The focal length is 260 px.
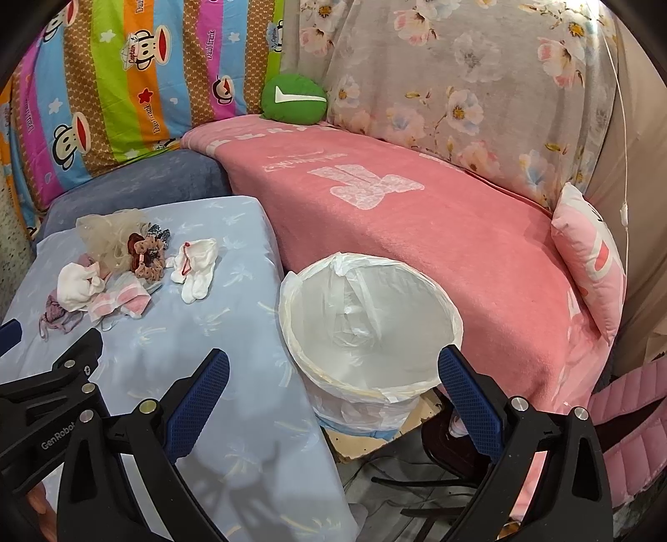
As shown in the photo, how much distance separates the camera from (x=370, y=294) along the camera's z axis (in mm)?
453

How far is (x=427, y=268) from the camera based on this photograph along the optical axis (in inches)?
15.57

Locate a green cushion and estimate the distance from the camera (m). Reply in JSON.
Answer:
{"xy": [294, 100], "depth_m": 1.057}

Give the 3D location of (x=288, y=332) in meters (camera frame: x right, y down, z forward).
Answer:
(-0.054, 0.060, 0.290)

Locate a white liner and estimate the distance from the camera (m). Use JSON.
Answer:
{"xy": [367, 321], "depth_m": 0.494}

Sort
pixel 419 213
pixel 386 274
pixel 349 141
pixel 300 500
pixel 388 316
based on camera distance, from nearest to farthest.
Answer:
pixel 300 500, pixel 386 274, pixel 388 316, pixel 419 213, pixel 349 141

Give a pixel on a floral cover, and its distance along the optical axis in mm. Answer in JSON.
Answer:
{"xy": [459, 84], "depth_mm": 650}

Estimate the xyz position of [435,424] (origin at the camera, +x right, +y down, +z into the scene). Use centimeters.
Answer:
(23.4, 34.0, 50.7)

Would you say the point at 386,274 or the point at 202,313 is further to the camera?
the point at 386,274

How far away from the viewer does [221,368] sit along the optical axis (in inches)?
3.83

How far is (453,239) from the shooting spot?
457 mm

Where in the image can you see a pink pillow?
(592, 259)

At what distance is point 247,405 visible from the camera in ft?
0.76

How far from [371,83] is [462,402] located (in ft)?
3.98

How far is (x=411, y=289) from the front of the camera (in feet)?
1.38

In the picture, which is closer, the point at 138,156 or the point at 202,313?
the point at 202,313

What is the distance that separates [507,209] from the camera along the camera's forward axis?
622mm

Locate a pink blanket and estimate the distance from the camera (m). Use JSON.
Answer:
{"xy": [417, 217], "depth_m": 0.499}

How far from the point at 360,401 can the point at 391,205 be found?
408 millimetres

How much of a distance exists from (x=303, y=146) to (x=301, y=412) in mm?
802

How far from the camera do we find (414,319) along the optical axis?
0.43 metres

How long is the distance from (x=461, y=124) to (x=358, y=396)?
969 mm
